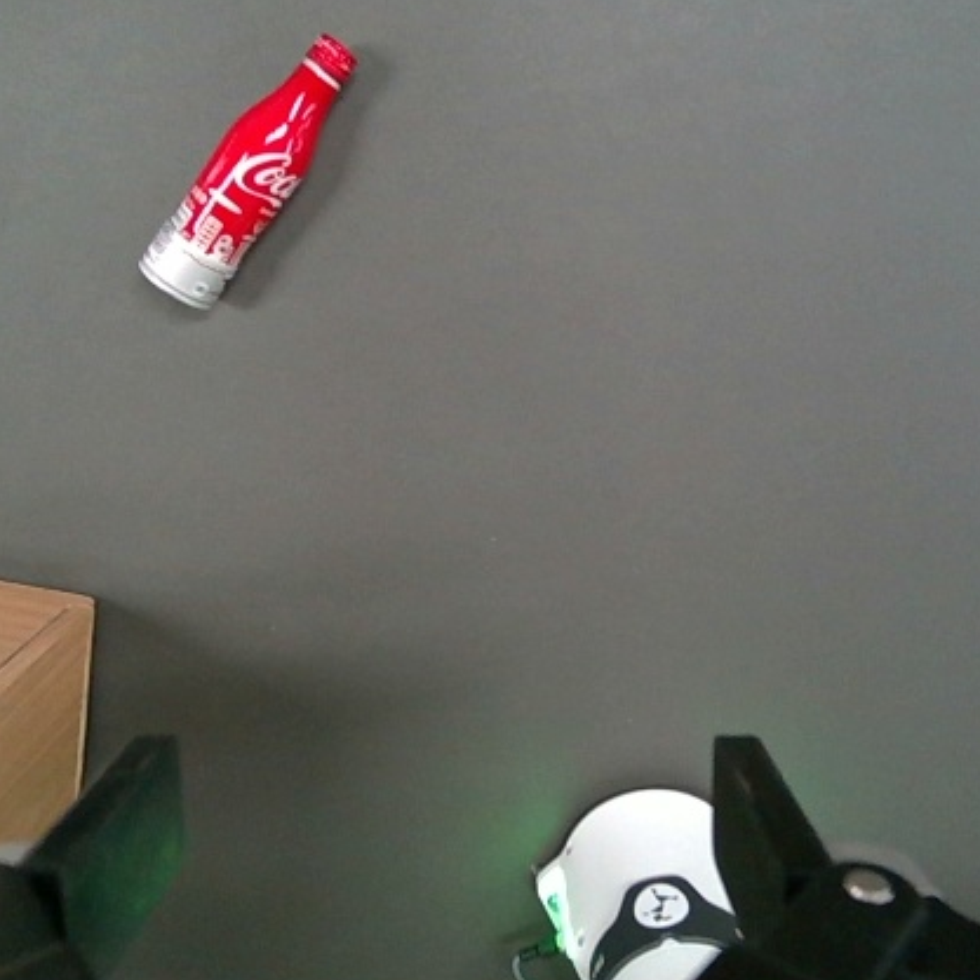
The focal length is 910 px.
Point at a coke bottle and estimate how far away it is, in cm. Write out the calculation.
Position in the image: (264, 153)
Endpoints: (169, 294), (339, 46)
Span in the image = √((339 − 169)² + (294 − 46)²) = 301 px
True span ≈ 18.6 cm
Depth = focal length × true span / span in the image = 910 × 18.6 / 301 = 56.2 cm
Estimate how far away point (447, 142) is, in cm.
59.7
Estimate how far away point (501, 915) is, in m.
0.753
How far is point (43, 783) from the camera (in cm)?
63.7
